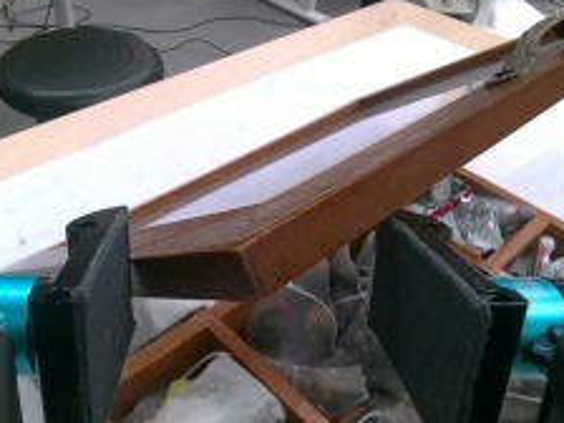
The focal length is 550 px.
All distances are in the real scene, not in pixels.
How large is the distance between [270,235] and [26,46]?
3.547 ft

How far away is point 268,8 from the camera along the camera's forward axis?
2.476 metres

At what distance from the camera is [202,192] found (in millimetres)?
299

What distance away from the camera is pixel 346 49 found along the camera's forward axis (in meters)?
0.590

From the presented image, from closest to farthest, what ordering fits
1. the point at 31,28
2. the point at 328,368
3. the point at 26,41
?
the point at 328,368 → the point at 26,41 → the point at 31,28

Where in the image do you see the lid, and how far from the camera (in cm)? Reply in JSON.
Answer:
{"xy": [376, 167], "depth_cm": 11.3}

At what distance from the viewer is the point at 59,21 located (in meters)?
1.730

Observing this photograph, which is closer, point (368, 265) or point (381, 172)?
point (381, 172)

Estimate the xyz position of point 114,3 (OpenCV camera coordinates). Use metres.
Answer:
(-0.736, -0.911, 2.366)

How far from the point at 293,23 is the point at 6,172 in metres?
2.134

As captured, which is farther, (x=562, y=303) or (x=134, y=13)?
(x=134, y=13)

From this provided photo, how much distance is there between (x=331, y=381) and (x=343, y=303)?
0.158 ft

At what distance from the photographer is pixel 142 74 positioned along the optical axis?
3.218 ft

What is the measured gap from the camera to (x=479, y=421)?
80 millimetres

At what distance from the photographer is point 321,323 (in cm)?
24.4

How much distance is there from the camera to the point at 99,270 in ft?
0.270

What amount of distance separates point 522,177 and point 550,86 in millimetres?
287

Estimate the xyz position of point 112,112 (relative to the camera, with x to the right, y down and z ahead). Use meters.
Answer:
(-0.152, -0.089, 0.477)
